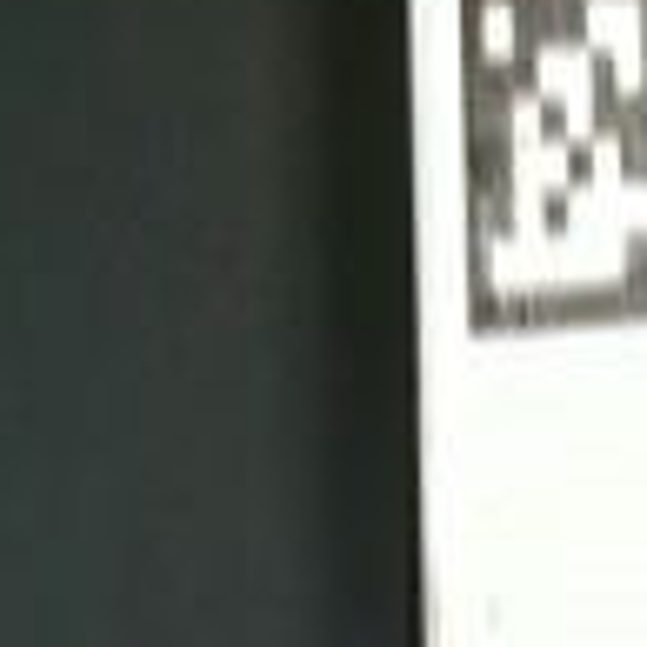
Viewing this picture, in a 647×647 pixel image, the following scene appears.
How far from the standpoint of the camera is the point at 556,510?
94 millimetres

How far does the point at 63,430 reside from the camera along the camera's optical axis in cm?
12.9

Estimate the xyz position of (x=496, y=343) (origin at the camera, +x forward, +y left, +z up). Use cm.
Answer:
(9.5, -1.6, -0.1)

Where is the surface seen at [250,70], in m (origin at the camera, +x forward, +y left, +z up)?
(0.130, 0.009, 0.017)

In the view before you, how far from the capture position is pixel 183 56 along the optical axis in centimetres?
13.0

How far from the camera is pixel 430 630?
9.4cm

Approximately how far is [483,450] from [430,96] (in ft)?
0.063

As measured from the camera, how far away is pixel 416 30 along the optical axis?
9.8cm

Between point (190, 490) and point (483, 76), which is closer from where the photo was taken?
point (483, 76)

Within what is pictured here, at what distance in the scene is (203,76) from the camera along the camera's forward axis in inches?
5.12

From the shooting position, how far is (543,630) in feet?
0.305

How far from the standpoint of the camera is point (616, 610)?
0.092 m

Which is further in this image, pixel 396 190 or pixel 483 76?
pixel 396 190

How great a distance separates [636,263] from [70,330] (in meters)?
0.068

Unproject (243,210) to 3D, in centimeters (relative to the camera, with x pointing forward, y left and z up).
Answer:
(12.9, 1.0, 0.8)

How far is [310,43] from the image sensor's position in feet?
0.424

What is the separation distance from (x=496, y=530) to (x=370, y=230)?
1.51 inches

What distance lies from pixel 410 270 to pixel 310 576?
0.023m

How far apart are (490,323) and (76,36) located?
0.061 meters

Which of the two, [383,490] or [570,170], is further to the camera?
[383,490]
